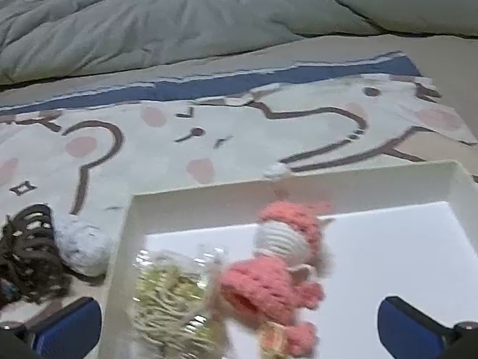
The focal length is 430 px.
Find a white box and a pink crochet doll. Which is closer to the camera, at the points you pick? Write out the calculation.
White box: at (414, 232), depth ≈ 37.7 cm
Pink crochet doll: at (261, 287), depth ≈ 29.1 cm
Depths: 29.1 < 37.7
Closer to the camera: pink crochet doll
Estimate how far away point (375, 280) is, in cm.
34.1
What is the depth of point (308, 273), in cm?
32.5
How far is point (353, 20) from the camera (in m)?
0.739
